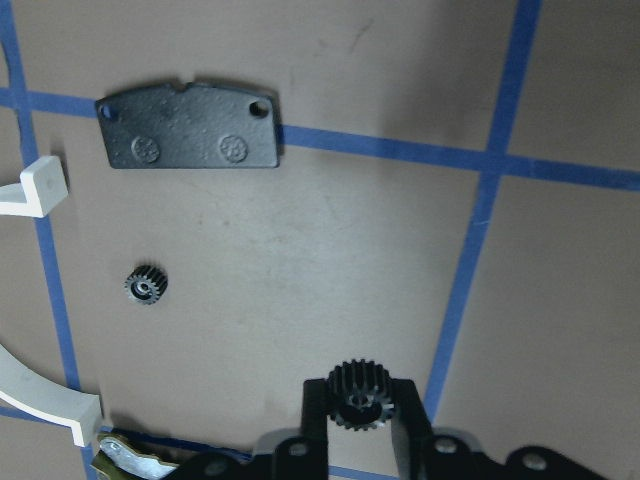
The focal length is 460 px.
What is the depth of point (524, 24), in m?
0.197
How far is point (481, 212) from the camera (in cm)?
23.5
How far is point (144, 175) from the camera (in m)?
0.247
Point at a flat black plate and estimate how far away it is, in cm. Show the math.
Location: (190, 125)
Edge pixels: (189, 82), (189, 168)
Size in pixels = 168 − 82 = 86 px
True size ≈ 4.1 cm
Distance = focal length × true size / size in pixels = 460 × 4.1 / 86 = 21.9 cm
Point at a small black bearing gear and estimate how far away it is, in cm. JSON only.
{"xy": [358, 388], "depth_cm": 14.5}
